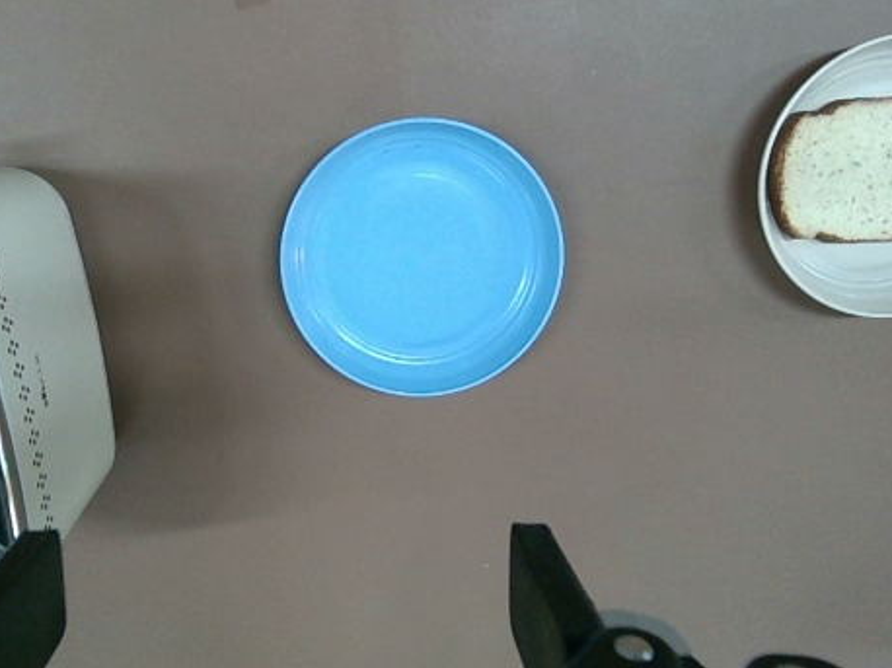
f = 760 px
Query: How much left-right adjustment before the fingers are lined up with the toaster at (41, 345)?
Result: About 16.6 centimetres to the left, I think.
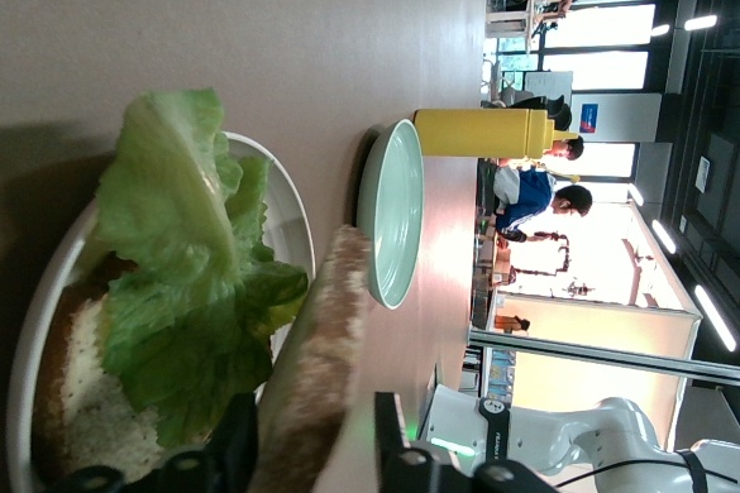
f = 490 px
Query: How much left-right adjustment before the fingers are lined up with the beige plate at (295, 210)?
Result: About 2.1 centimetres to the left, I think.
